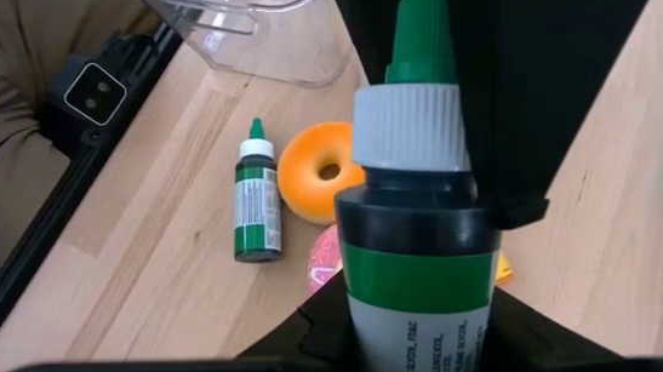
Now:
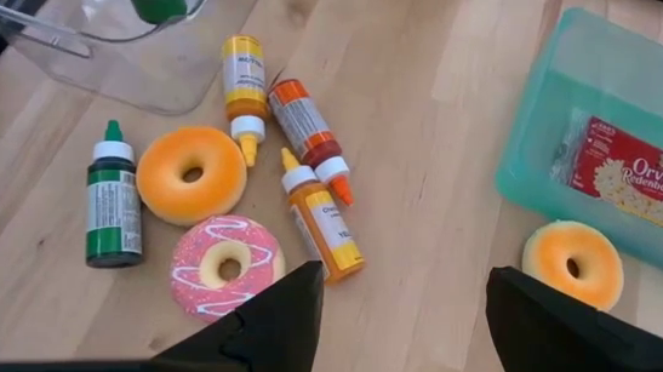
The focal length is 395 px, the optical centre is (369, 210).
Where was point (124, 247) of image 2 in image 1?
[266, 244]
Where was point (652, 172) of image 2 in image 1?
out of view
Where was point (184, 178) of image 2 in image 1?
[322, 175]
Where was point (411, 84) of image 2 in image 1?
hidden
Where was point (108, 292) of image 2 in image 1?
[251, 286]
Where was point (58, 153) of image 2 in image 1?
[211, 151]
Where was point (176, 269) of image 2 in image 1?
[314, 269]
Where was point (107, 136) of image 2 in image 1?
[251, 134]
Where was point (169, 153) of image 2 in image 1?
[307, 149]
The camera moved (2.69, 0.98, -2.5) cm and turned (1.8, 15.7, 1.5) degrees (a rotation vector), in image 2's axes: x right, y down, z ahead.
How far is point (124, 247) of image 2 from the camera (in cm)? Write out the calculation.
In image 1: (266, 244)
Lens distortion: small
Corrected for the turn = (266, 244) rotated by (-1.8, -15.7, -1.5) degrees = (139, 266)
Disparity in y = 266 - 247 = 19 px
Pixels from centre = 266 - 210 = 56 px
Depth = (focal length * move down - pixels from centre * move ahead) / disparity = (395 * 0.98 - 56 * (-2.5)) / 19 = (387.1 - (-140)) / 19 = 527.1 / 19 = 27.7 cm
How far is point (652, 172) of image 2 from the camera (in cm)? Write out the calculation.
In image 1: out of view, so can't triangulate
Depth ~ 37.8 cm
